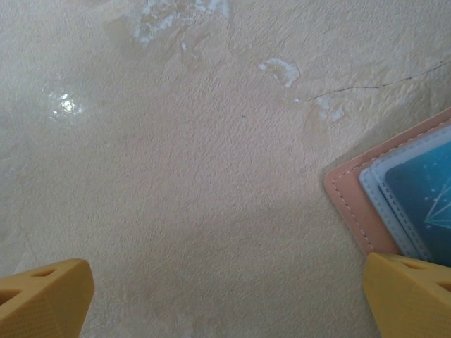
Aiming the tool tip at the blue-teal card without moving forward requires 6.0 centimeters right and 3.1 centimeters up.
